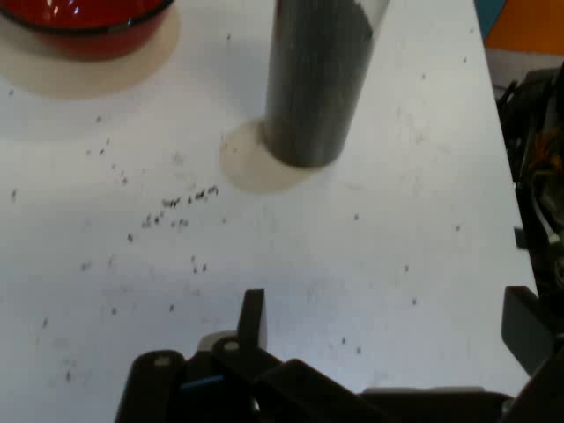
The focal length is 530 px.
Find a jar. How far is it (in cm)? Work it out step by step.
Position in the image: (317, 79)
Edge pixels: (268, 75), (361, 86)
Size in pixels = sqrt((361 - 268)^2 + (86 - 75)^2) = 94 px
True size: about 6.1 cm
Distance = focal length * true size / size in pixels = 530 * 6.1 / 94 = 34.4 cm
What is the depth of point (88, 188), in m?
0.379
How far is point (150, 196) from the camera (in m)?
0.380
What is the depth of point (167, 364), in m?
0.122
